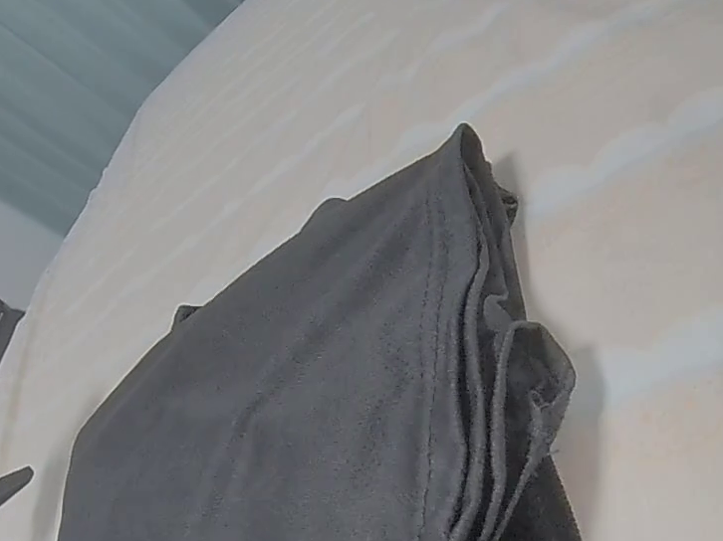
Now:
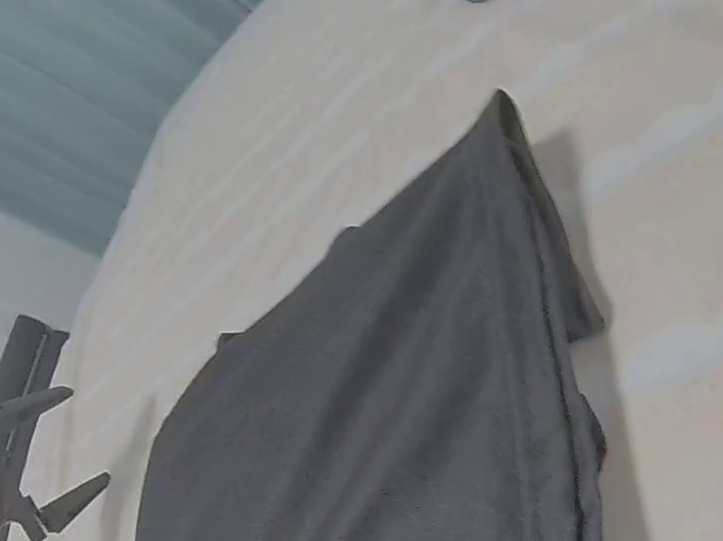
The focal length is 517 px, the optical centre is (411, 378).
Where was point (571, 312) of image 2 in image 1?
moved
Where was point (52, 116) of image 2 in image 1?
[33, 88]
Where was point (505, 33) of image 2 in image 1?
[520, 12]
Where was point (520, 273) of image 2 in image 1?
moved
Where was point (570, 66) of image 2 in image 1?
[590, 45]
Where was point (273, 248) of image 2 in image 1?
[248, 222]
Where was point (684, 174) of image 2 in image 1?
[719, 153]
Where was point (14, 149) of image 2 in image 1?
out of view
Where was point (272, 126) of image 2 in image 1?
[258, 104]
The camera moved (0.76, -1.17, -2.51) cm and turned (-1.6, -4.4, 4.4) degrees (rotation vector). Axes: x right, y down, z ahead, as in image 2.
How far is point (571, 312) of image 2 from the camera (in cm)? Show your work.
Match in image 1: it moved, so can't triangulate
Depth by eye ≈ 14.9 cm
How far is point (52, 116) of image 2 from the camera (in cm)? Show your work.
Match in image 1: (33, 88)
Lens distortion: too large to triangulate
Depth by eye ≈ 161.5 cm
